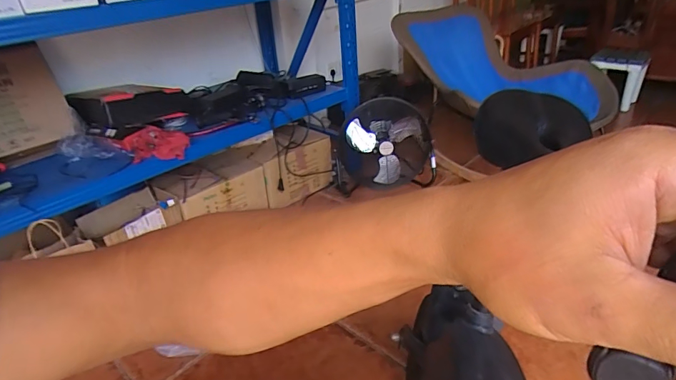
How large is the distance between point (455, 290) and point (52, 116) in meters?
1.28

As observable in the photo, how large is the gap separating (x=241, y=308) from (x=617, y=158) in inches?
7.26

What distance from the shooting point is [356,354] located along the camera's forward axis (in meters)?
1.12

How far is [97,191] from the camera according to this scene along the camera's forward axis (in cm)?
121.9

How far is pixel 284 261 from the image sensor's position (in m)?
0.21

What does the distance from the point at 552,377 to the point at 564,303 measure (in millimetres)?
1098

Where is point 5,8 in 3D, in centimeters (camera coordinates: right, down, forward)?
(-73.0, -39.9, 93.6)

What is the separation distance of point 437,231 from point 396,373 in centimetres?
100.8

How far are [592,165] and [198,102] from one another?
1.45 meters

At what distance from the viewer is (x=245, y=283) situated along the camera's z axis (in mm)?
225

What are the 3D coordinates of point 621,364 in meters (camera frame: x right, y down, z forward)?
(0.107, 0.066, 0.160)

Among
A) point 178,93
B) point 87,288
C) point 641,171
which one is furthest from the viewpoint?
point 178,93

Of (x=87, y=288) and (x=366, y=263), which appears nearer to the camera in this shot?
(x=366, y=263)

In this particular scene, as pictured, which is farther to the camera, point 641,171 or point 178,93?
point 178,93

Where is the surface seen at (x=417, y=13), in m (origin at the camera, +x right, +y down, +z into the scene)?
(0.421, -0.932, 2.254)

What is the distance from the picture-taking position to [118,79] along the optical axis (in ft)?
5.41

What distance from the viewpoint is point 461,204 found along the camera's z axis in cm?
16.2

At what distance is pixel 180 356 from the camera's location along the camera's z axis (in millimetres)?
1132

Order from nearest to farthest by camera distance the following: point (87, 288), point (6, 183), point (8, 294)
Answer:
point (8, 294), point (87, 288), point (6, 183)

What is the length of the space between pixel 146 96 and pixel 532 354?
4.264ft

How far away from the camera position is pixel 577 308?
129 mm

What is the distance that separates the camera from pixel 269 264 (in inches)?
8.57

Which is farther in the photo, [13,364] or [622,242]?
[13,364]
